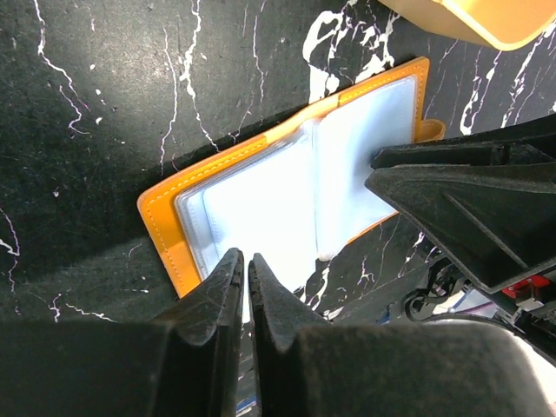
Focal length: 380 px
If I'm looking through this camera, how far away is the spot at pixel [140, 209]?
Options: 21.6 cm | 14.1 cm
14.1 cm
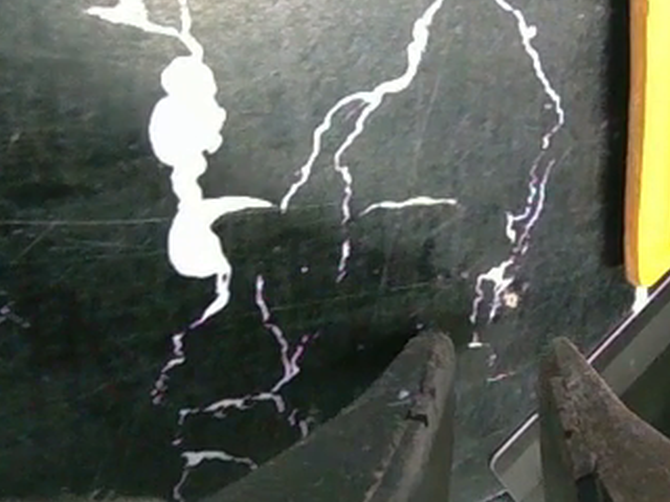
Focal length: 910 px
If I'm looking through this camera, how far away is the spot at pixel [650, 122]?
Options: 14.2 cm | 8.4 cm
14.2 cm
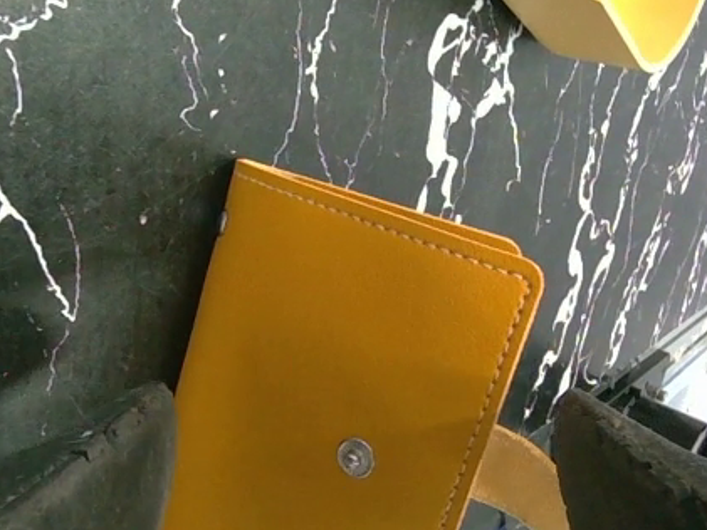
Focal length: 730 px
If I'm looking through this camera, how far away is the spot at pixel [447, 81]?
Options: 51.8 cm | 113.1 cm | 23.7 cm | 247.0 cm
23.7 cm
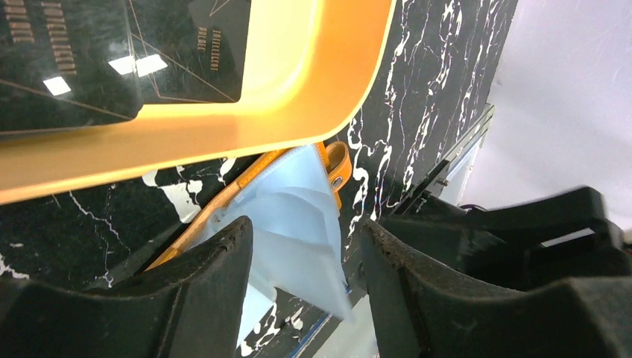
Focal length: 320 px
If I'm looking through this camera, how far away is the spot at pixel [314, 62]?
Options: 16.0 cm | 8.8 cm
16.0 cm
